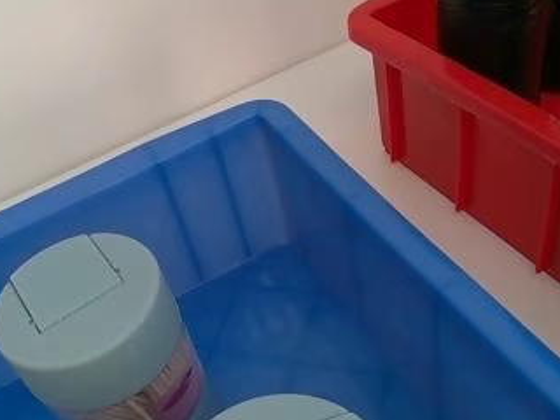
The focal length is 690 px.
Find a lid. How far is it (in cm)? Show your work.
Position in the image: (86, 319)
Edge pixels: (9, 361), (165, 283)
Apparent size = √((165 - 9)² + (361 - 283)²) = 174 px
True size ≈ 4.5 cm
Depth = focal length · true size / apparent size = 690 · 4.5 / 174 = 17.8 cm
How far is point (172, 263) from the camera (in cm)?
27.6
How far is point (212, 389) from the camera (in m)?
0.257
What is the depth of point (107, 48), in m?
0.340
